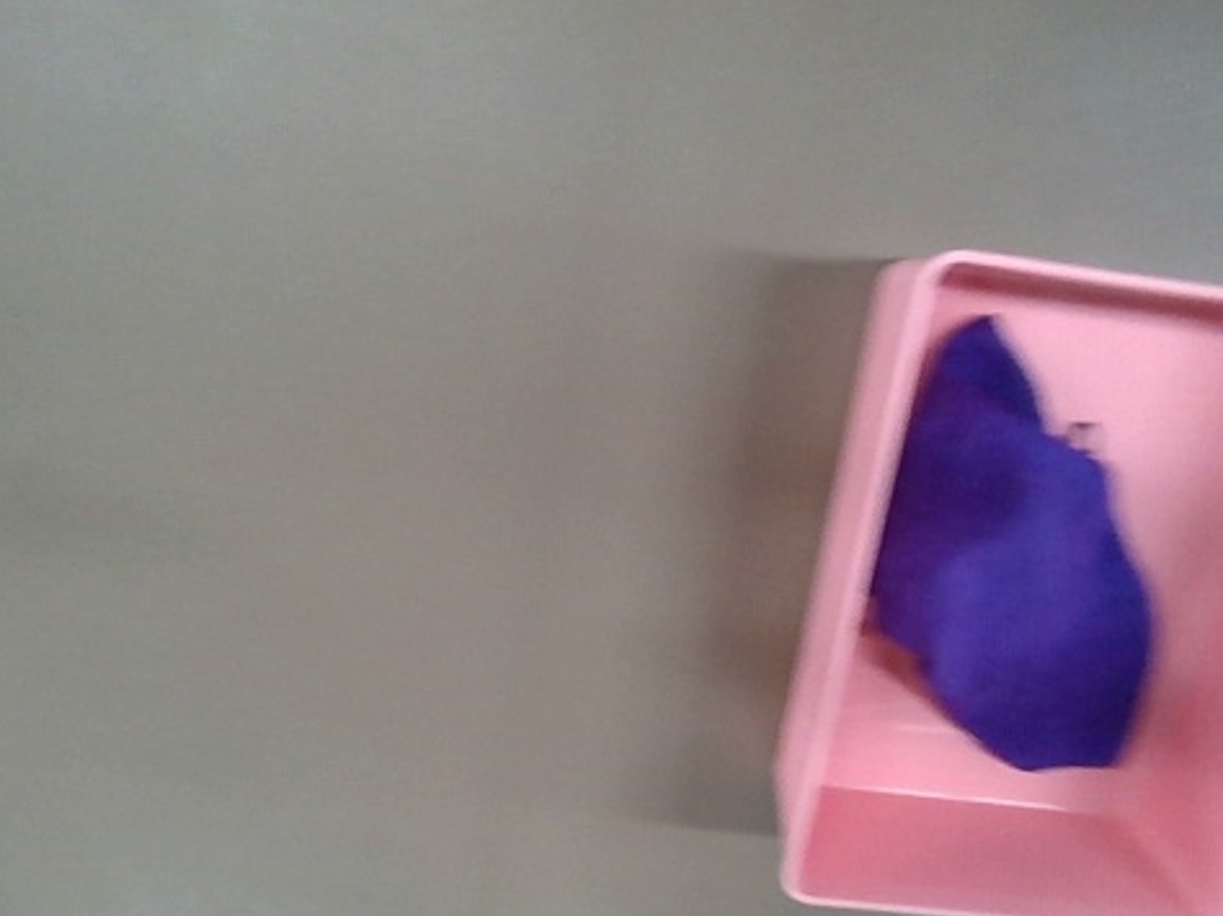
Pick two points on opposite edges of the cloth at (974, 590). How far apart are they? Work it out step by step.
Actual size: about 13.4 cm
Edge pixels: (896, 649), (1111, 488)
Size in the image = sqrt((1111 - 896)^2 + (649 - 488)^2) = 269 px
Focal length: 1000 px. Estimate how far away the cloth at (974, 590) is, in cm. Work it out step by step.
Depth = focal length * actual size / size in the image = 1000 * 13.4 / 269 = 49.8 cm
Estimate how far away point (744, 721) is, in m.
0.58
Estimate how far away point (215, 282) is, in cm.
49.1
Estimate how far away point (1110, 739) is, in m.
0.57
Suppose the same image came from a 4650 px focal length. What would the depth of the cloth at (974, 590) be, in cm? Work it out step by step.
Depth = focal length * actual size / size in the image = 4650 * 13.4 / 269 = 231.6 cm
